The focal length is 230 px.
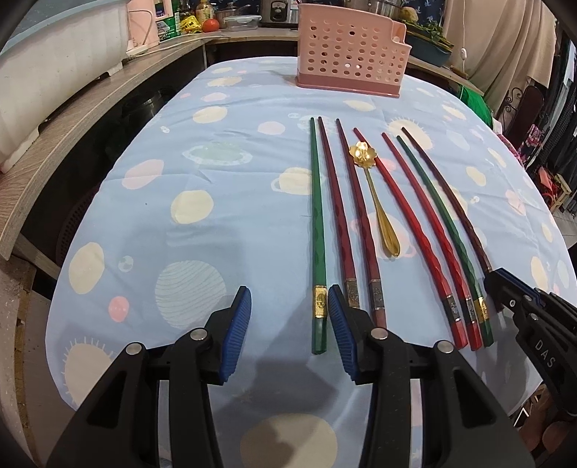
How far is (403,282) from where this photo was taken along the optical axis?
13.7 cm

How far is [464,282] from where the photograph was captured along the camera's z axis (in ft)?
0.433

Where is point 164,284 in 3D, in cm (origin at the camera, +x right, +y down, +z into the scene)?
(-8.1, 3.3, 13.1)

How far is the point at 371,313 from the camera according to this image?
4.94 inches

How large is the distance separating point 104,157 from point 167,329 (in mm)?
647

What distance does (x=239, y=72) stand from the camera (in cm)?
35.7

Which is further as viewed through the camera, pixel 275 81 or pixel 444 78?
pixel 444 78

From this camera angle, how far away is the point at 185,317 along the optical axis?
12.0 centimetres

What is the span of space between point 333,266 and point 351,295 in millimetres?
23

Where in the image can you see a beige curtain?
(510, 39)

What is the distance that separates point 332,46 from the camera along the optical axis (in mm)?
248

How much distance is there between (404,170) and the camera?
20.0cm

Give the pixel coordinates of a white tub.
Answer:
(47,65)

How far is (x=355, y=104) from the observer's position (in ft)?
0.905

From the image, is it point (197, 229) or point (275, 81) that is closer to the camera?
point (197, 229)

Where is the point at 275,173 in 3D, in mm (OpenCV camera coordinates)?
(-11, -51, 188)

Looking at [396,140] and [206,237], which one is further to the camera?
[396,140]

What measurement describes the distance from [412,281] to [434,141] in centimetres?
21.7

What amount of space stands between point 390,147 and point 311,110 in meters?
0.110
